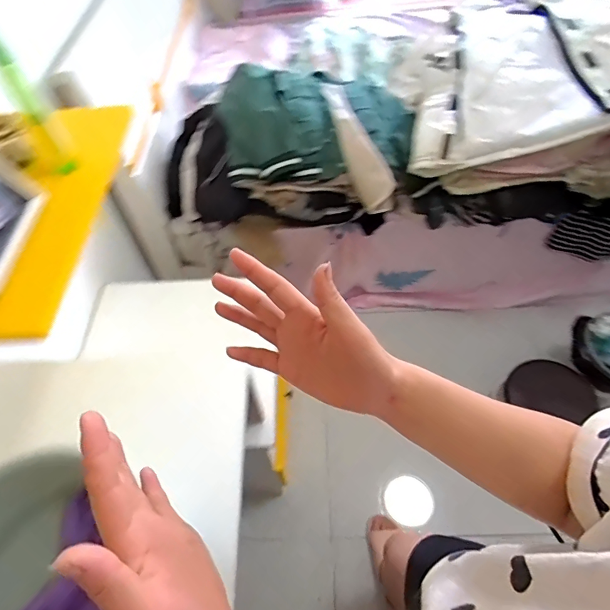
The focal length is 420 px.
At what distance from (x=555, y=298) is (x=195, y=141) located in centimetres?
138.3

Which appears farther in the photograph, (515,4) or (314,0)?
(314,0)

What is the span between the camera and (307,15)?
2016 mm

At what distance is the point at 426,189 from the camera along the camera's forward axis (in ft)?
3.899

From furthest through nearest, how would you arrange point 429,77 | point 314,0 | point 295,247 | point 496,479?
point 314,0 > point 295,247 > point 429,77 > point 496,479

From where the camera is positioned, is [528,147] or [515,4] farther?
[515,4]

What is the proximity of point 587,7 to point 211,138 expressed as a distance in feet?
3.479

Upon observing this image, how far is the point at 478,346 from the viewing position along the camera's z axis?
1.701m

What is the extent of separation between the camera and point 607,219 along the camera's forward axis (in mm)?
1257

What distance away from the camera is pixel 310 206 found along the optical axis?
4.032ft

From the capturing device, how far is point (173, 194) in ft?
4.322

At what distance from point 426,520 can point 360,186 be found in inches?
36.81

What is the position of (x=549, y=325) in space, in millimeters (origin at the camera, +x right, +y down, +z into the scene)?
(923, 77, 1619)

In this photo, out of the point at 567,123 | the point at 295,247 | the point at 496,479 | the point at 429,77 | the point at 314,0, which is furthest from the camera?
the point at 314,0

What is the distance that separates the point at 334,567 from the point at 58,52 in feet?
6.275

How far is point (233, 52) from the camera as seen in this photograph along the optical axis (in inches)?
66.24

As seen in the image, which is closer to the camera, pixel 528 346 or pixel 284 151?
pixel 284 151

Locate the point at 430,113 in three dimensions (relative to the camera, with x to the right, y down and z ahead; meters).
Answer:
(0.345, -0.527, 1.150)

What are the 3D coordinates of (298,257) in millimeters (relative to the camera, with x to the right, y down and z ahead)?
(-23, -168, 1463)

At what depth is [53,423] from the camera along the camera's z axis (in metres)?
0.767

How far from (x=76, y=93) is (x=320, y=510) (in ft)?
4.310

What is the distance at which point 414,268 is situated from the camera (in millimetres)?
1555

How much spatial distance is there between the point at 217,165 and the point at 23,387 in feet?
2.396
